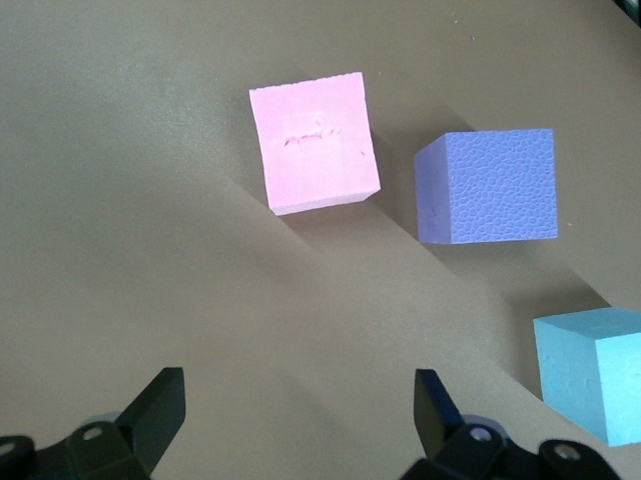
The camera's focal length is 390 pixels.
Should a planner that only sees the left half of the picture be able to grasp the purple cube at (486, 189)? Answer: no
Which is safer from a crop that removes the top part of the photo, the purple cube at (486, 189) or the light blue block at (588, 350)? Answer: the light blue block
If a crop box centered on the purple cube at (486, 189) were slid until it was centered on the pink block at (318, 162), would it slide left or right? Answer: left
To carry the pink block at (318, 162) over to the light blue block at (588, 350), should the arm head toward the right side of the frame? Answer: yes
